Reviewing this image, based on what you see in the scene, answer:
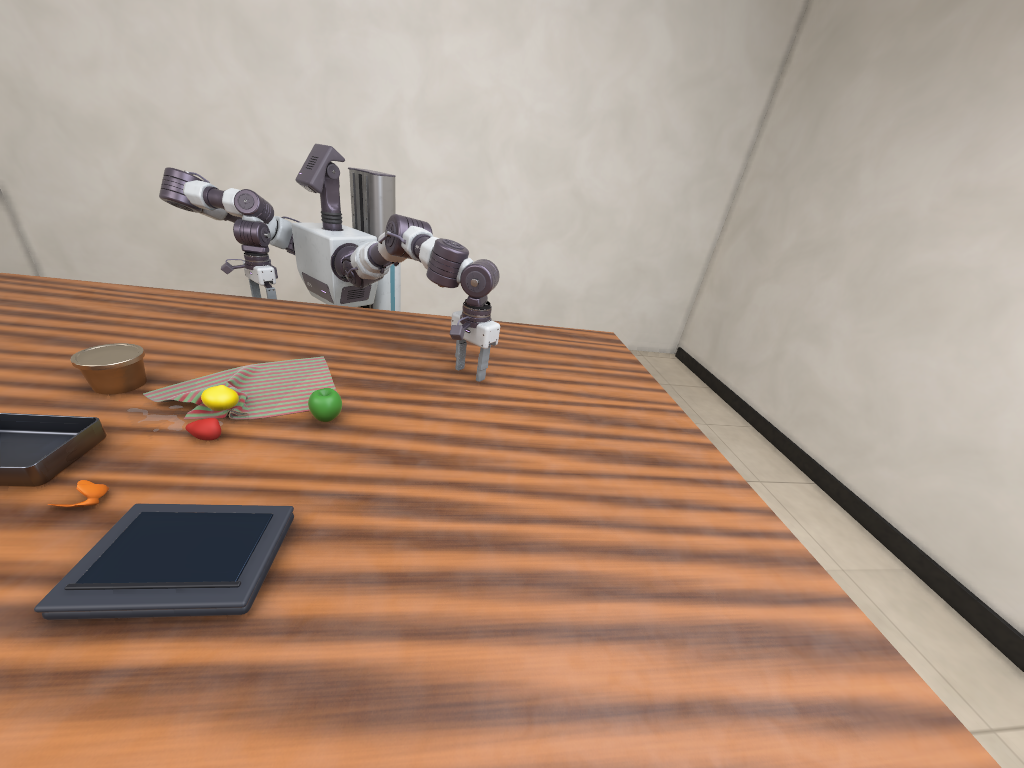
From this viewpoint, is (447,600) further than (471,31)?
No

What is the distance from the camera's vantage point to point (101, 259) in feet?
8.35

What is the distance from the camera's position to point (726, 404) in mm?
2670

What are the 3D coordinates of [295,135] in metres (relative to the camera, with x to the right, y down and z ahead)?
(-1.322, -1.517, 2.330)

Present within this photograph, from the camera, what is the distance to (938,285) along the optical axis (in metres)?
1.57

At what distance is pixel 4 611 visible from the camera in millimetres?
366

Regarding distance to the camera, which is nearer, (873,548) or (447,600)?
(447,600)

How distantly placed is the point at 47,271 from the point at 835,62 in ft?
16.37

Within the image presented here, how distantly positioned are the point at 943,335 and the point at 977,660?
1.17 metres

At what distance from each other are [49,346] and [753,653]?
1305mm

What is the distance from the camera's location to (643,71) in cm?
236.0

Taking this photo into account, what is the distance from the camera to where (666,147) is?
8.465 feet

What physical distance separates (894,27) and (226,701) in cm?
319.8

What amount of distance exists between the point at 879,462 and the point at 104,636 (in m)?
2.48

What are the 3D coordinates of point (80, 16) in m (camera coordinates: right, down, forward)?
(-2.246, -1.913, 1.987)

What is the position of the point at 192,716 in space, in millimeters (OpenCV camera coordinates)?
(-268, 279, 320)

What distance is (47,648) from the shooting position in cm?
34.6

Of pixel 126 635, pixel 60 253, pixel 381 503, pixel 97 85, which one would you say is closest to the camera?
pixel 126 635

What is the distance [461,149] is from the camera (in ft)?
8.07

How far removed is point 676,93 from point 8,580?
329.3cm

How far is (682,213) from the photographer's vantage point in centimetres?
280.5

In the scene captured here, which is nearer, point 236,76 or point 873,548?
point 873,548

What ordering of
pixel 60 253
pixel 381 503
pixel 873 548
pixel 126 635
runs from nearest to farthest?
pixel 126 635 < pixel 381 503 < pixel 873 548 < pixel 60 253
